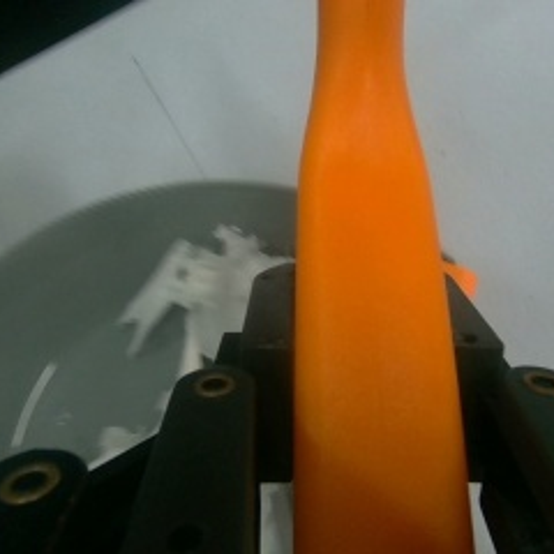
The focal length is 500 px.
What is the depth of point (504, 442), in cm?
7.0
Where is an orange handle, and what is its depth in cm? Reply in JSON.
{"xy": [382, 474], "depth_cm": 6.7}
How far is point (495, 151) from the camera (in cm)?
18.2
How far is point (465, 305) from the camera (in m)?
0.09
